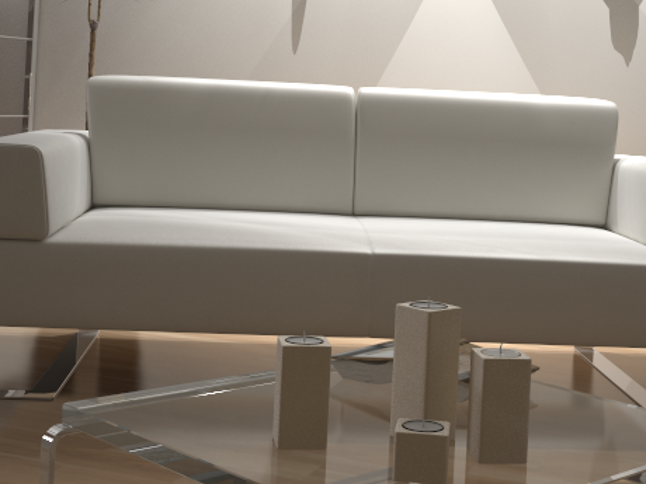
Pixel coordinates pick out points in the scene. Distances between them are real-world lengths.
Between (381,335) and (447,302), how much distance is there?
0.53 ft

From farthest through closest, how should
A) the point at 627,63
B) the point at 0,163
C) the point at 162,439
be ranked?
the point at 627,63
the point at 0,163
the point at 162,439

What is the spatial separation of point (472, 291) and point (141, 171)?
102cm

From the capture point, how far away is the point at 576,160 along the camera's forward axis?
10.9 ft

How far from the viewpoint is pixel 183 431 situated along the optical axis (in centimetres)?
173

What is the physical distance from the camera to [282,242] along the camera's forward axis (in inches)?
108

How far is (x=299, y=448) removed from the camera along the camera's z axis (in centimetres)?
167

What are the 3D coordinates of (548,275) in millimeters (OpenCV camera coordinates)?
(495, 71, 2722)

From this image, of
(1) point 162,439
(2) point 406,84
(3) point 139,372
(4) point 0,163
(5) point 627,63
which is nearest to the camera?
(1) point 162,439

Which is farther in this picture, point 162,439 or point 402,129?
point 402,129

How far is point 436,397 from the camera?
1.71 meters

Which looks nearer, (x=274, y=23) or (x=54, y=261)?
(x=54, y=261)

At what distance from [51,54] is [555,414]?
3342 millimetres

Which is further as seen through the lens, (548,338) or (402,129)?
(402,129)

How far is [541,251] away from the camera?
277 centimetres

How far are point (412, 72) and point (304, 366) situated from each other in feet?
8.82

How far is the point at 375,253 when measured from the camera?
271cm

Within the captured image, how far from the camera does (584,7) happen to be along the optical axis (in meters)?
3.97

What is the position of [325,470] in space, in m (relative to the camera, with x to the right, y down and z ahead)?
(0.00, 0.28, 1.59)

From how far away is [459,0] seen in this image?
4.13 meters

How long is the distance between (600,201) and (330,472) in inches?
76.0

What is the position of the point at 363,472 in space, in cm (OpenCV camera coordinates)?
(5, 28, 159)

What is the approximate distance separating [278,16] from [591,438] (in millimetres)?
2876
